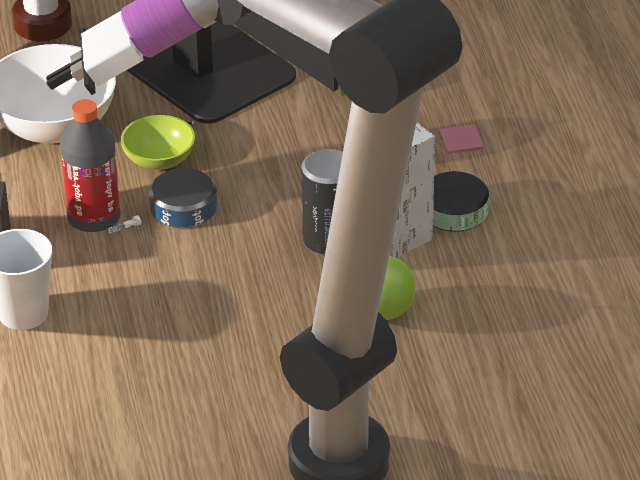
**Question:** Which one is deeper in the image, point x=531, y=178 or point x=351, y=125?
**Answer:** point x=531, y=178

**Question:** In this photo, does the cup at x=24, y=278 lie less than 5 metres from the point the shot was taken from? (yes/no)
**Answer:** yes

**Question:** How far away from the viewer does the bottle at x=89, y=170 sit? Measure in m.
**Answer:** approximately 3.03 metres

**Question:** Is the gap between the camera and the can at x=183, y=198 smaller than 2 metres? (yes/no)
**Answer:** no

**Question:** Is the bowl at x=36, y=101 in excess of 1.6 metres from the lens? (yes/no)
**Answer:** yes

**Question:** Nearer to camera: point x=616, y=173, or point x=371, y=14?
**Answer:** point x=371, y=14

**Question:** From this vantage point, how far off is point x=418, y=311? Measure in m.
**Answer:** approximately 2.98 metres

**Question:** Please verify whether the lens is less than 5 metres from point x=79, y=197. (yes/no)
**Answer:** yes

